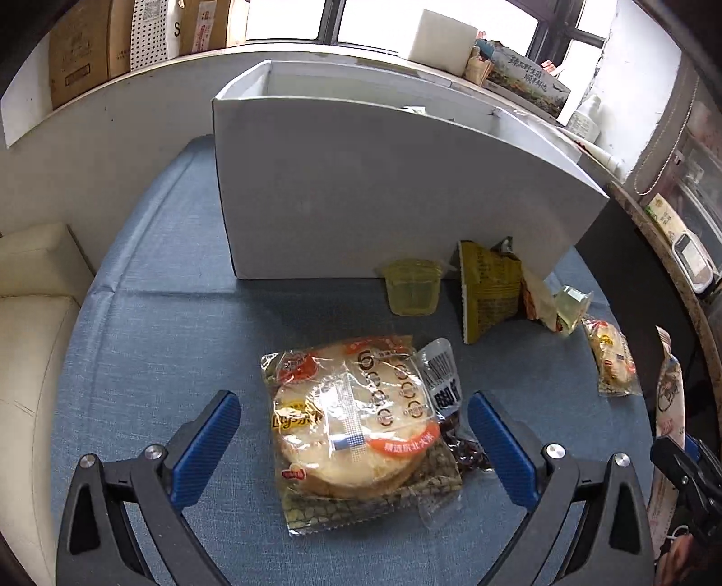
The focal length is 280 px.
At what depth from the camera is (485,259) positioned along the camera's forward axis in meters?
0.174

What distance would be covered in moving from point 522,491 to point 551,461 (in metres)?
0.013

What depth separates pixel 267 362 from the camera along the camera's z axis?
145mm

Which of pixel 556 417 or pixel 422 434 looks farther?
pixel 556 417

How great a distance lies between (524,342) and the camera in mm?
194

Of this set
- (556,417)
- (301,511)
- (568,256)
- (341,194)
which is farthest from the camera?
(568,256)

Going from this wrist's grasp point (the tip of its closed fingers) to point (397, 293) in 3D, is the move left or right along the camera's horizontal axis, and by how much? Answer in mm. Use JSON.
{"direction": "right", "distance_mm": 26}

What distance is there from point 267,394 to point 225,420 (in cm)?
4.7

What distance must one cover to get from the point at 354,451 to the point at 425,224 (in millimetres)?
132

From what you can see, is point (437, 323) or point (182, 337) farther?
point (437, 323)

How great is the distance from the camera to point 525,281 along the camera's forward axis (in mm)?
182

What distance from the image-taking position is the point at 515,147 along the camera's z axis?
0.114 m

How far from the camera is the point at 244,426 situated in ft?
0.418

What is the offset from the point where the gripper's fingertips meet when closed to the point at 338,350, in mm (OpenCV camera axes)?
(-9, -16, 9)

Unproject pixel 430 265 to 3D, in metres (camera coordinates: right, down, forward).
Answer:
(0.049, -0.031, 0.178)

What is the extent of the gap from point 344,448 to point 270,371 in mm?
60

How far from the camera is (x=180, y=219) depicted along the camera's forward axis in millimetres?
199

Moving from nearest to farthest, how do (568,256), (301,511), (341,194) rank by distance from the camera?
1. (301,511)
2. (341,194)
3. (568,256)

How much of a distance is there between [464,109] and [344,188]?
265mm

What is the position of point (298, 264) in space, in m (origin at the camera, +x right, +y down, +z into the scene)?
(-0.037, -0.031, 0.174)

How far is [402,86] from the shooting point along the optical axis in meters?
0.231

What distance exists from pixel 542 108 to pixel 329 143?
2.841 feet

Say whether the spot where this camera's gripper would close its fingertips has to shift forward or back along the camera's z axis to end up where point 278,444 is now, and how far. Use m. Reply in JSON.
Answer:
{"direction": "back", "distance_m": 0.020}

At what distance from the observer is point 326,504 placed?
3.98 inches

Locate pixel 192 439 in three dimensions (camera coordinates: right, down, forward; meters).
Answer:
(-0.053, 0.041, 0.071)

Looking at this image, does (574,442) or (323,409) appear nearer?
(323,409)

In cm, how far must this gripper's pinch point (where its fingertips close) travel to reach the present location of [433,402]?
4.3
